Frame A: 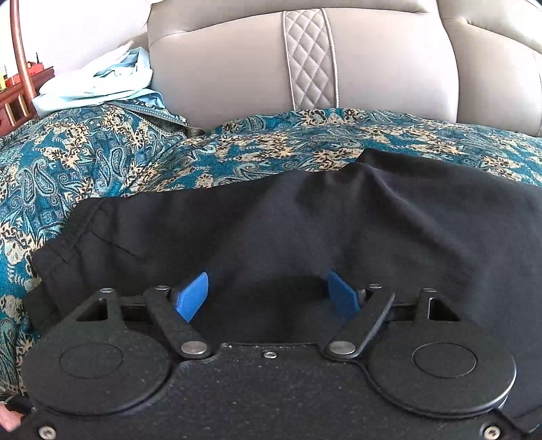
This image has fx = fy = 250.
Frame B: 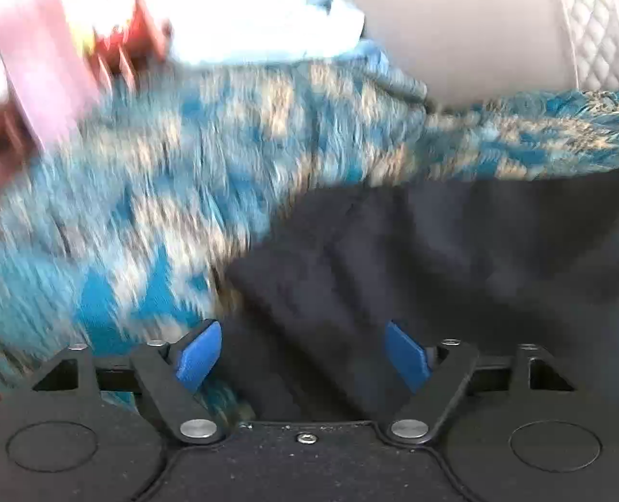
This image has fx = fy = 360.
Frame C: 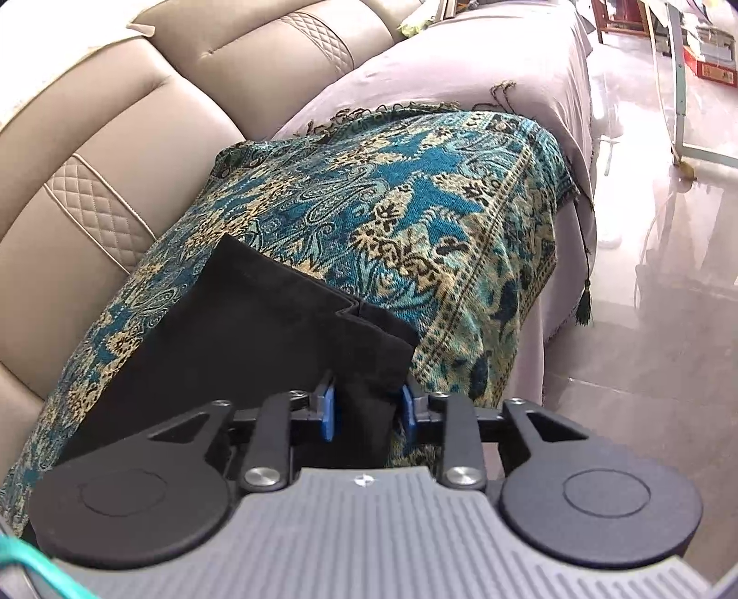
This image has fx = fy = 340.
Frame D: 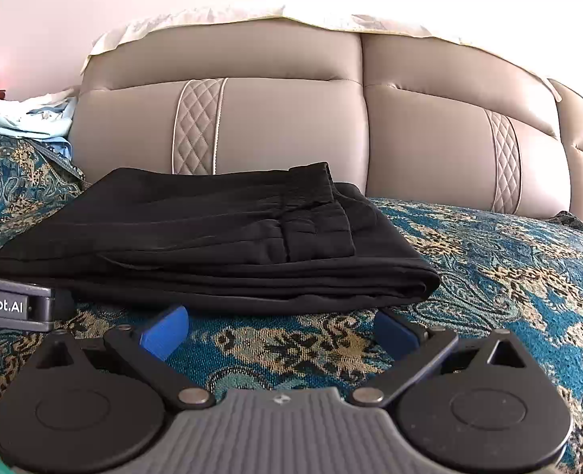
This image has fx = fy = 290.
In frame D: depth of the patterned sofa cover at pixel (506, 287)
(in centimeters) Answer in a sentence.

Looking through the camera, the patterned sofa cover at pixel (506, 287) is about 19.8 cm away.

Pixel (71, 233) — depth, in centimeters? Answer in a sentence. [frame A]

Pixel (71, 233) is at a depth of 22.4 cm.

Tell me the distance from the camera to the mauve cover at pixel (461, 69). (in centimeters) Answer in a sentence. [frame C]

Seen from the camera, the mauve cover at pixel (461, 69) lies at a depth of 42.7 cm.

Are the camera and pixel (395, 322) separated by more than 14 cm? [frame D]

no

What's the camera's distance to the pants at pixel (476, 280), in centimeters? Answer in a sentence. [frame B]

Looking through the camera, the pants at pixel (476, 280) are about 18.3 cm away.

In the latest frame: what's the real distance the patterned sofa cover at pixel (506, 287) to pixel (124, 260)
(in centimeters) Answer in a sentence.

The actual distance between the patterned sofa cover at pixel (506, 287) and pixel (124, 260) is close to 27.9 cm.

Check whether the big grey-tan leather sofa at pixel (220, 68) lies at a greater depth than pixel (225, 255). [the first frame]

yes

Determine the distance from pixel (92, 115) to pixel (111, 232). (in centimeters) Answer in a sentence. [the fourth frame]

From pixel (92, 115) to pixel (111, 232) it is 55.7 cm.

